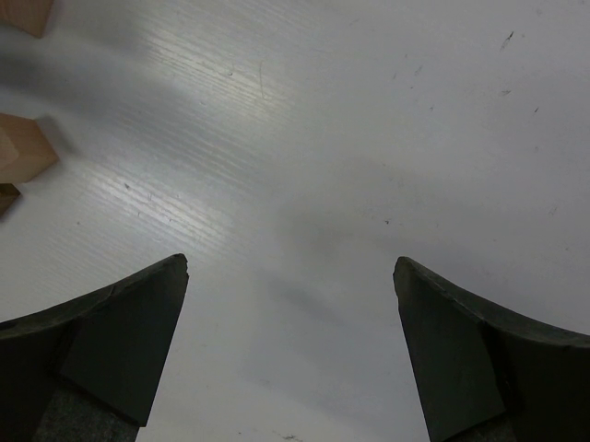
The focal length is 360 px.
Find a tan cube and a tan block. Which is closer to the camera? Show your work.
Tan cube: pixel (9, 192), depth ≈ 22.9 cm
Tan block: pixel (28, 154), depth ≈ 20.6 cm
Depths: 20.6 < 22.9
Answer: tan block
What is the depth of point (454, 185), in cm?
21.2
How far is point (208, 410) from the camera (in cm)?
24.2
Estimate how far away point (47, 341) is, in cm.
7.0
